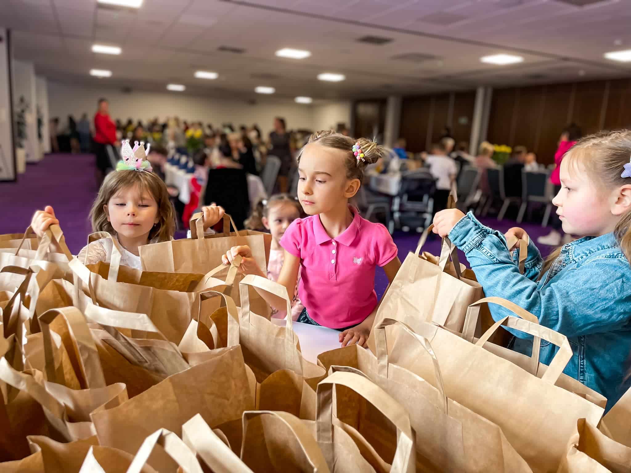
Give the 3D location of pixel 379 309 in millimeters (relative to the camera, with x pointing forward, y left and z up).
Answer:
(972, -139, -159)

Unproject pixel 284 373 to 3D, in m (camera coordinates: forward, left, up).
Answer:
(0.71, 0.05, -0.22)

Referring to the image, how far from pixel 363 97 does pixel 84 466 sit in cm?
1604

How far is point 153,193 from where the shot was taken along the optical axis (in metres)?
1.44

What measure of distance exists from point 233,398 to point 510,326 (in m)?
0.44

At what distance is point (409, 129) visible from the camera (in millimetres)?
14609

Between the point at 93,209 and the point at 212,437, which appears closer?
the point at 212,437

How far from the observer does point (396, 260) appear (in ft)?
4.17

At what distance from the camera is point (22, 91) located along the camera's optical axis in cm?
1123

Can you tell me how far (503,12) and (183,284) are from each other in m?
5.08

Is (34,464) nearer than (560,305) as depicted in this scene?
Yes

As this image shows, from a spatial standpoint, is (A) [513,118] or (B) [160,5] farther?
(A) [513,118]

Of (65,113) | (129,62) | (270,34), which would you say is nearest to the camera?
(270,34)

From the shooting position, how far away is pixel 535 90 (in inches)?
424

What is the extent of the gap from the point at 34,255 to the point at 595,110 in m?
11.2

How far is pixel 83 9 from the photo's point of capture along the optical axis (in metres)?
5.63

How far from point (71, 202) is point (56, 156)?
32.4ft

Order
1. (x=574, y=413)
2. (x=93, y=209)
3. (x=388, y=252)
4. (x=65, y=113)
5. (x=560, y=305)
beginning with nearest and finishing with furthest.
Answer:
(x=574, y=413), (x=560, y=305), (x=388, y=252), (x=93, y=209), (x=65, y=113)

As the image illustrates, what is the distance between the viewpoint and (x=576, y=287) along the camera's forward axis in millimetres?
836

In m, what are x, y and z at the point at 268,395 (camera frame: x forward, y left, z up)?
(0.72, 0.08, -0.25)

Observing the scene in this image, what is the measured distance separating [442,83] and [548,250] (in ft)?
25.9

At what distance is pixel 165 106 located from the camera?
17.7m

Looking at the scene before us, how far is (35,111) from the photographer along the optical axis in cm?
1214
